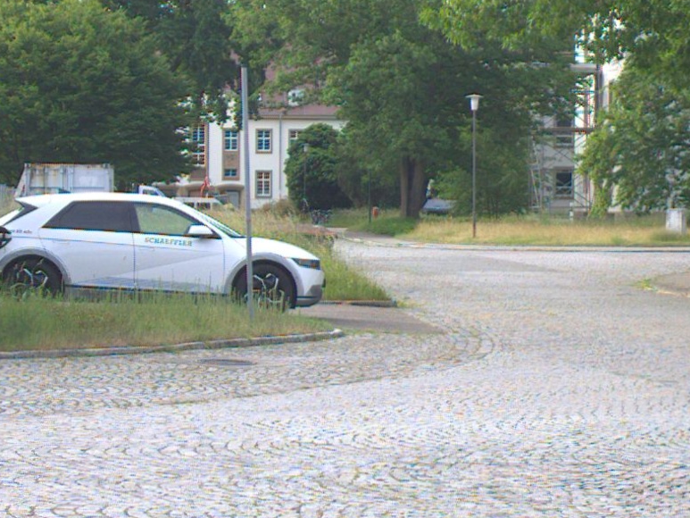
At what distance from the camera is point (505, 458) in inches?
743

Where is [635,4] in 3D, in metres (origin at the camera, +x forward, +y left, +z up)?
(56.85, -5.39, 4.69)

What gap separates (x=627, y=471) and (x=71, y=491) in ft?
12.4

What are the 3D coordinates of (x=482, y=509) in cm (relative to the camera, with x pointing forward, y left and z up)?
(1616, -73, -131)

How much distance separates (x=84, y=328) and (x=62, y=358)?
1.48 meters

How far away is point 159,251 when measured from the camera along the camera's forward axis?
39426 millimetres

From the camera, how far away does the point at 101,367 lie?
29670mm

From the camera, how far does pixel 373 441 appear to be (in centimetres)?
1983

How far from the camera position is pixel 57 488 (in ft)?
54.5

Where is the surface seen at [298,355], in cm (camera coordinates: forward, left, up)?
(3201, 48, -101)

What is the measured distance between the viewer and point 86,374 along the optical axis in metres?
28.8

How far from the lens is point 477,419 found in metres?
22.0

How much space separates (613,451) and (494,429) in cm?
170

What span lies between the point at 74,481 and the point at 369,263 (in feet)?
101

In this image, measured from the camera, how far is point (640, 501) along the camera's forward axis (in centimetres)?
1697

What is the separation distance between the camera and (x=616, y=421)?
21.8 metres
